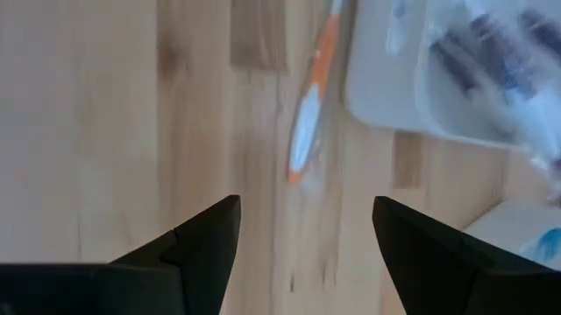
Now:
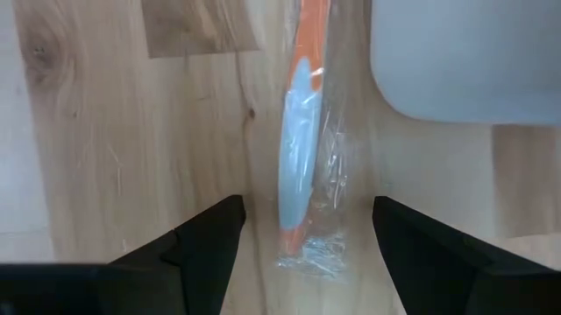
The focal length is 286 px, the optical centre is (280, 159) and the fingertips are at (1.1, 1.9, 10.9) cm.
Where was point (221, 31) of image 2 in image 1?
[270, 55]
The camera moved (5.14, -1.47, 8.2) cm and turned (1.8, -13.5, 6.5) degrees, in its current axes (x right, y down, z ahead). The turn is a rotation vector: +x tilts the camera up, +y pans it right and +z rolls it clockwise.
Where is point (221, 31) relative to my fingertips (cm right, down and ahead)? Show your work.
Match in image 1: (270, 55)
Lens distortion: small
Without the rotation = (270, 55) rotated by (-1.8, 13.5, -6.5) degrees = (326, 62)
Parallax in x = 326 - 221 = 105 px
Pixels from centre = 326 - 280 = 46 px
Depth = (focal length × move right - pixels from centre × move ahead) / parallax = (286 × 5.14 - 46 × 8.2) / 105 = (1470.04 - 377.2) / 105 = 1092.84 / 105 = 10.4 cm
Right of the camera = (x - centre x) × depth / focal length = (221 - 280) × 10.4 / 286 = -2.1 cm
Down from the camera = (y - centre y) × depth / focal length = (31 - 159) × 10.4 / 286 = -4.7 cm
Offset = (right, down, depth) - fingertips = (-2.1, -4.7, 10.4) - (1.1, 1.9, 10.9) = (-3.2, -6.6, -0.5) cm
Between the fingers? no
